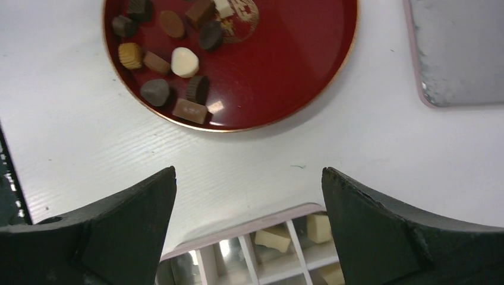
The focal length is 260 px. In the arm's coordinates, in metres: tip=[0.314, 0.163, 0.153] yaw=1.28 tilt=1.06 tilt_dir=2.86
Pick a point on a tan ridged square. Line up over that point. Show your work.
Tan ridged square: pixel (130, 50)
Going straight down, the gripper lands at: (253, 179)
Gap right in the picture ≈ -0.139 m
Gap up in the picture ≈ 0.145 m
Picture right, in the arm's axes = (cos(yaw), sin(yaw)) = (cos(1.28), sin(1.28)) = (0.287, 0.958)
Picture up, in the arm's axes = (-sin(yaw), cos(yaw)) = (-0.958, 0.287)
Move = gap right * picture right + gap up * picture up = -0.139 * (0.287, 0.958) + 0.145 * (-0.958, 0.287) = (-0.179, -0.092) m
Target = tip + move = (0.314, 0.163) + (-0.179, -0.092) = (0.135, 0.071) m
Length of the move = sqrt((-0.179)^2 + (-0.092)^2) = 0.201 m
Lined up to begin with (within 0.02 m)? 0.201 >= 0.02, so no
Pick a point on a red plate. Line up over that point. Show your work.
Red plate: pixel (270, 70)
Going straight down, the gripper lands at: (253, 179)
Gap right in the picture ≈ 0.022 m
Gap up in the picture ≈ 0.129 m
Picture right, in the arm's axes = (cos(yaw), sin(yaw)) = (cos(1.28), sin(1.28)) = (0.287, 0.958)
Picture up, in the arm's axes = (-sin(yaw), cos(yaw)) = (-0.958, 0.287)
Move = gap right * picture right + gap up * picture up = 0.022 * (0.287, 0.958) + 0.129 * (-0.958, 0.287) = (-0.117, 0.058) m
Target = tip + move = (0.314, 0.163) + (-0.117, 0.058) = (0.197, 0.221) m
Length of the move = sqrt((-0.117)^2 + 0.058^2) = 0.131 m
Lined up to begin with (within 0.02 m)? 0.131 >= 0.02, so no
